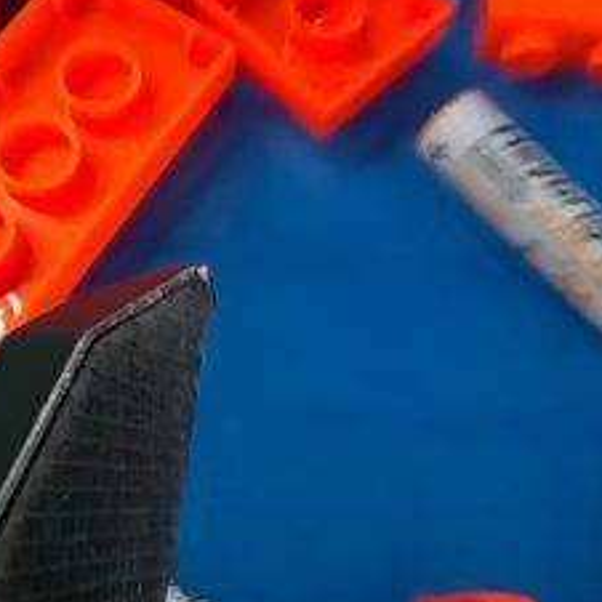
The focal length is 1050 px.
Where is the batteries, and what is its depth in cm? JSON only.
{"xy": [547, 211], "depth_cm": 16.7}
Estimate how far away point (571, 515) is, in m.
0.160
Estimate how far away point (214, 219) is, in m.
0.170
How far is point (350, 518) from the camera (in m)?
0.155
